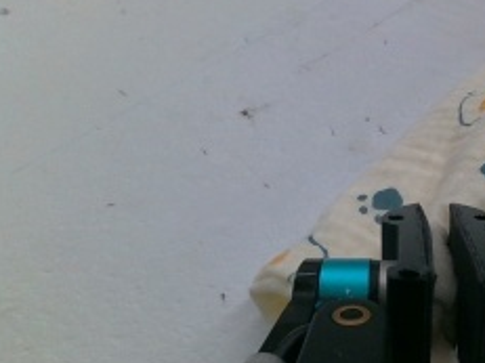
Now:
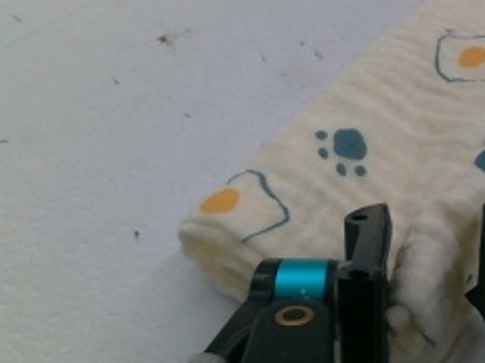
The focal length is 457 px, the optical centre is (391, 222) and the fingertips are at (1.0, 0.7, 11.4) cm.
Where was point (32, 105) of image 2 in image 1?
[134, 172]
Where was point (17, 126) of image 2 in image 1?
[122, 191]
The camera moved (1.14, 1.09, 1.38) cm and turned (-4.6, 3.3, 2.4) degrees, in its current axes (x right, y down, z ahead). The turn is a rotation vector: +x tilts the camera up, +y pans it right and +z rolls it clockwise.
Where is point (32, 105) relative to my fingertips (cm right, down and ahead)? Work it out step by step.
Match in image 1: (134, 172)
Lens distortion: small
Corrected for the turn = (134, 172) rotated by (4.6, -3.3, -2.4) degrees = (92, 144)
Disparity in x = 92 - 32 = 60 px
Pixels from centre = 92 - 391 = -299 px
Depth = (focal length * move right - pixels from centre * move ahead) / disparity = (457 * 1.14 - (-299) * 1.38) / 60 = (520.98 - (-412.62)) / 60 = 933.6 / 60 = 15.6 cm
Right of the camera = (x - centre x) * depth / focal length = (32 - 391) * 15.6 / 457 = -12.3 cm
Down from the camera = (y - centre y) * depth / focal length = (105 - 222) * 15.6 / 457 = -4.0 cm
Offset = (right, down, depth) - fingertips = (-12.3, -4.0, 15.6) - (1.0, 0.7, 11.4) = (-13.3, -4.7, 4.2) cm
Between the fingers? no
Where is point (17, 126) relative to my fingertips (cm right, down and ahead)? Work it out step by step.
Match in image 1: (122, 191)
Lens distortion: small
Corrected for the turn = (122, 191) rotated by (4.6, -3.3, -2.4) degrees = (81, 164)
Disparity in x = 81 - 17 = 64 px
Pixels from centre = 81 - 391 = -310 px
Depth = (focal length * move right - pixels from centre * move ahead) / disparity = (457 * 1.14 - (-310) * 1.38) / 64 = (520.98 - (-427.8)) / 64 = 948.78 / 64 = 14.8 cm
Right of the camera = (x - centre x) * depth / focal length = (17 - 391) * 14.8 / 457 = -12.1 cm
Down from the camera = (y - centre y) * depth / focal length = (126 - 222) * 14.8 / 457 = -3.1 cm
Offset = (right, down, depth) - fingertips = (-12.1, -3.1, 14.8) - (1.0, 0.7, 11.4) = (-13.1, -3.8, 3.4) cm
Between the fingers? no
